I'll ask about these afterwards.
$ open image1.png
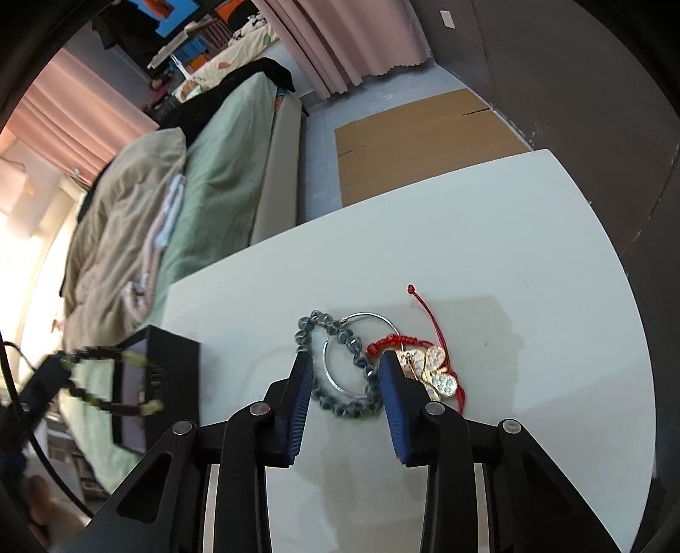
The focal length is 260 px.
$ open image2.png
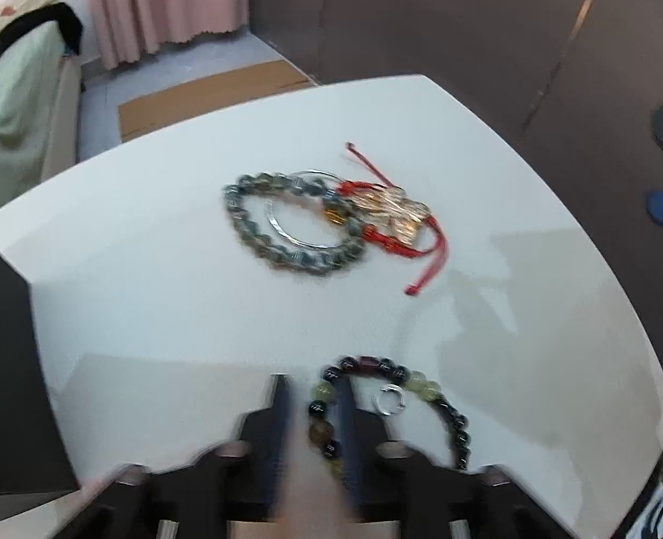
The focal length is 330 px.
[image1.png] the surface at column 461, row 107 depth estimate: 794 millimetres
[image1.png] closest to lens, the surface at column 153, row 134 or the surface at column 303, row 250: The surface at column 303, row 250
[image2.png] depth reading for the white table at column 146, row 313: 131 millimetres
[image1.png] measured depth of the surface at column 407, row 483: 111 millimetres
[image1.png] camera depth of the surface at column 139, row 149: 436 millimetres
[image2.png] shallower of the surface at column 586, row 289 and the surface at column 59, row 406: The surface at column 59, row 406
